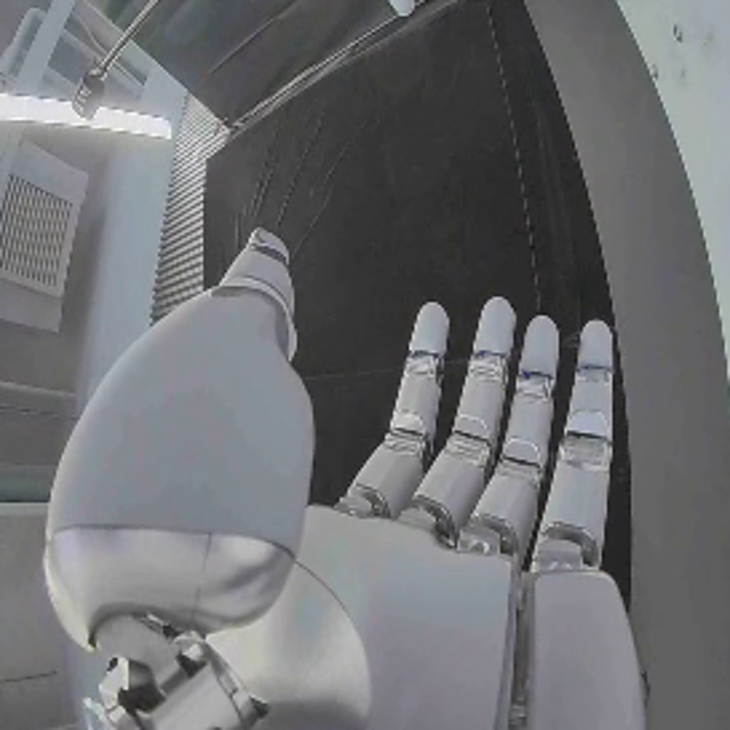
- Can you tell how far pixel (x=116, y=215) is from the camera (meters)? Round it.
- 1.78 m
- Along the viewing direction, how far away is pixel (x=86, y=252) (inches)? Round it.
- 69 in
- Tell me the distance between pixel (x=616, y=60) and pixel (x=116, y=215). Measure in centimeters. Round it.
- 236 cm
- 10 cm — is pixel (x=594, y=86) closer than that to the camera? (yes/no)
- no
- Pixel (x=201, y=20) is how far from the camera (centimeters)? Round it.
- 92 cm
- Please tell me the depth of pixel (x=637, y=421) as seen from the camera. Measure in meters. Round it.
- 0.31 m
